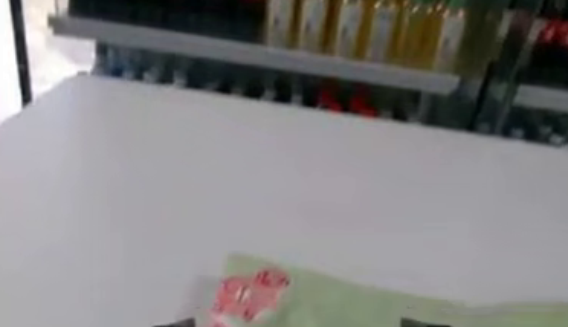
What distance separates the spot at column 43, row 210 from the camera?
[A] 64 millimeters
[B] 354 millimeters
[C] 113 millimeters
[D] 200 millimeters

[B]

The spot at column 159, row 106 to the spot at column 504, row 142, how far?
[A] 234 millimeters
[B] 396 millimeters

[B]

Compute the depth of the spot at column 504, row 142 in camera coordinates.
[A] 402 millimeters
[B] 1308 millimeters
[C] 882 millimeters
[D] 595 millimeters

[D]

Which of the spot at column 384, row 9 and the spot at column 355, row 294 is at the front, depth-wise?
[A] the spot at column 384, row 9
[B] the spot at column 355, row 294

[B]

